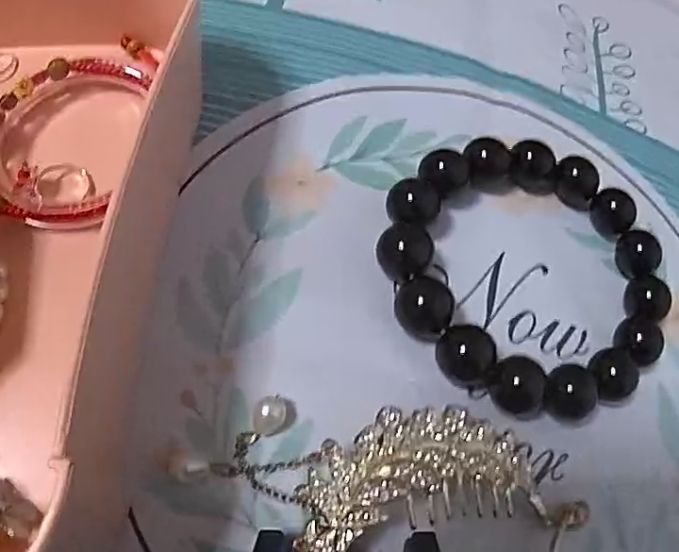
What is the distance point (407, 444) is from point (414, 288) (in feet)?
0.126

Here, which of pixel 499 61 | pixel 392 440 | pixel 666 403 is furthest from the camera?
pixel 499 61

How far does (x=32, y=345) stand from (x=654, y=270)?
178 mm

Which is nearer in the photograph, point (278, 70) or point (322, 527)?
point (322, 527)

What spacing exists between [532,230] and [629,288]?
35 mm

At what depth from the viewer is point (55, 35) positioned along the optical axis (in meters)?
0.172

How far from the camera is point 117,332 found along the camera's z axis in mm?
109

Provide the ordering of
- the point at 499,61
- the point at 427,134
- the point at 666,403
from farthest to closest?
1. the point at 499,61
2. the point at 427,134
3. the point at 666,403

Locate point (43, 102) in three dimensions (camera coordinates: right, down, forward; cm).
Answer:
(-9.3, -6.0, 16.4)

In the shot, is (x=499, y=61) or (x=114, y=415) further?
(x=499, y=61)

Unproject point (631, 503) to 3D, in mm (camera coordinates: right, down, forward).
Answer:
(82, 60, 138)

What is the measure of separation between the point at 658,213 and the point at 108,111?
187mm

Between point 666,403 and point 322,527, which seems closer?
point 322,527

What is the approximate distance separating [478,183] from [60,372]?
13.0 cm

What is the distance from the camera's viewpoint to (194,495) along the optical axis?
0.407 ft

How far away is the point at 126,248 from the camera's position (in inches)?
4.33

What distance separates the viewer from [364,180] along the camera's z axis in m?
0.169

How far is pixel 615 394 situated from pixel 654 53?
0.601 feet

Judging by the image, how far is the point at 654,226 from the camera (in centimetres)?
18.2

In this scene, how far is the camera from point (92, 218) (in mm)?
146

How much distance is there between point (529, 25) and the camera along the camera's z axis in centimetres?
21.9

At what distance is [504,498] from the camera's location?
5.19 inches

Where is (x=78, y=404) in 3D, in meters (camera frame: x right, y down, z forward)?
(-0.043, 0.019, 0.086)
